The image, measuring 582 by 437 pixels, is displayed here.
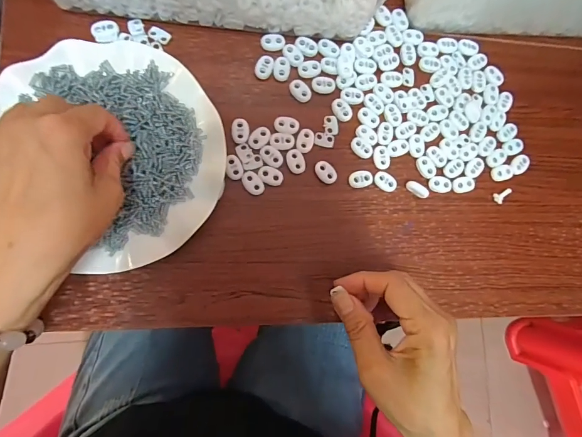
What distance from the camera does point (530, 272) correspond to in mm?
359

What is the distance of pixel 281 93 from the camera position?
337mm

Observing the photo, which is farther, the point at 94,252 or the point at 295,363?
the point at 295,363

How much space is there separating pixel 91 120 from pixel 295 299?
0.210 metres

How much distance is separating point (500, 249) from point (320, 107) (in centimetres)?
22.8

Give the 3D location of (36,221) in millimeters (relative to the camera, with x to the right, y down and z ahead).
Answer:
(-144, 2, 201)

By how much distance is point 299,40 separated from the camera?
341 millimetres

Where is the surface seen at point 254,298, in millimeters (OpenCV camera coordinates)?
(-32, 71, 316)

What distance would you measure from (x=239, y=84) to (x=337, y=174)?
0.124 m

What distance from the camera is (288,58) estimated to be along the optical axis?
0.337 metres

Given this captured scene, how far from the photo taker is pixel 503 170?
1.168 ft

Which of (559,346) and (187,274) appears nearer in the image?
(187,274)

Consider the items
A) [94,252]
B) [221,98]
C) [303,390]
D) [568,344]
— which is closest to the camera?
[94,252]

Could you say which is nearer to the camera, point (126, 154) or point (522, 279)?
point (126, 154)

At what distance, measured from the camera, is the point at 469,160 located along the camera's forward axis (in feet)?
1.159

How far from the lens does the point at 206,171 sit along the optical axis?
30.1cm

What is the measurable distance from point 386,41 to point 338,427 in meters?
0.409

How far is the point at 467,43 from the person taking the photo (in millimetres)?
368

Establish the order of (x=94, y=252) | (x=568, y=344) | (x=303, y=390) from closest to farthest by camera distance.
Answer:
1. (x=94, y=252)
2. (x=303, y=390)
3. (x=568, y=344)

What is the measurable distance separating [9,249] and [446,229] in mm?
345

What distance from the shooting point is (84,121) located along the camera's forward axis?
222 mm

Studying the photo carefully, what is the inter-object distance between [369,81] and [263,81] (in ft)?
0.336

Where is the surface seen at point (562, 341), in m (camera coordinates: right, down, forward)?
(0.615, 0.278, 0.809)
